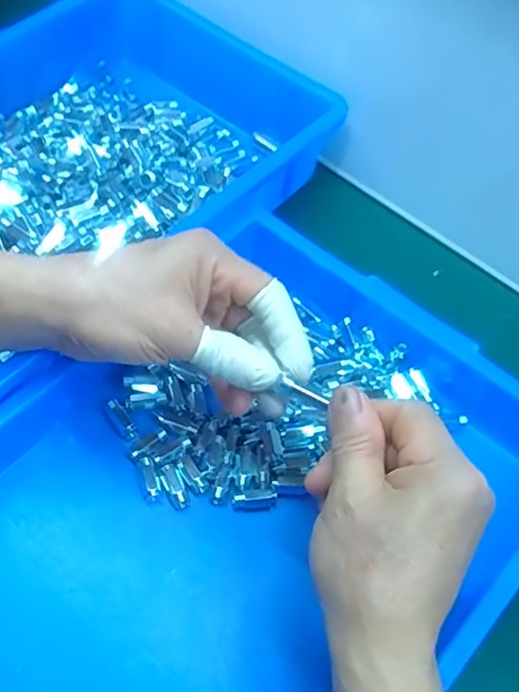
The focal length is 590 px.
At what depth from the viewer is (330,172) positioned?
0.56 m

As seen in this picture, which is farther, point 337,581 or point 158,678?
point 158,678

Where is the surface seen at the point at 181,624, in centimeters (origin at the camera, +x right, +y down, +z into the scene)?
(-4.5, 15.8, 30.3)

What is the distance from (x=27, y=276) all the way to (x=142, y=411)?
123 millimetres

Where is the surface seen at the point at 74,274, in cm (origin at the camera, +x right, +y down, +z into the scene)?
(-9.2, -3.1, 29.9)

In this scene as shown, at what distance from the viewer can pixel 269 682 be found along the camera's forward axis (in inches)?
11.15

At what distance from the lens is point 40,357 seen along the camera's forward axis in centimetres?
34.0

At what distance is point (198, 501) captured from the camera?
35.3 centimetres

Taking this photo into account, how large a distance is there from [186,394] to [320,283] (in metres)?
0.13

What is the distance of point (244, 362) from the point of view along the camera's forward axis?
30.7cm

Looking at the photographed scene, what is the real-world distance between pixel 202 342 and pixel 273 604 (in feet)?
0.50

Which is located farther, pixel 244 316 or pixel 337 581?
pixel 244 316

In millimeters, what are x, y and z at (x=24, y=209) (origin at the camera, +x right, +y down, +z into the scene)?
(-170, -89, 440)

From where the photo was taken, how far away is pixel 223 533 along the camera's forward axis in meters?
0.34

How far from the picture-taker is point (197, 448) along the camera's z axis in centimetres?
37.0

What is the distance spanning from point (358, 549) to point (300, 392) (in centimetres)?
9.6

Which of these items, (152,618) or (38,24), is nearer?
(152,618)

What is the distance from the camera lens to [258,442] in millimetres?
381

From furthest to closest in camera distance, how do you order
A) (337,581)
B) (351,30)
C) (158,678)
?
1. (351,30)
2. (158,678)
3. (337,581)

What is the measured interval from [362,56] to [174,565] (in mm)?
466

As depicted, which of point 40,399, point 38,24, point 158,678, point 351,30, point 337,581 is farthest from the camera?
point 351,30

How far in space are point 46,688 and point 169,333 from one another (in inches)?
7.94

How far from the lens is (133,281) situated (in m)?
0.30
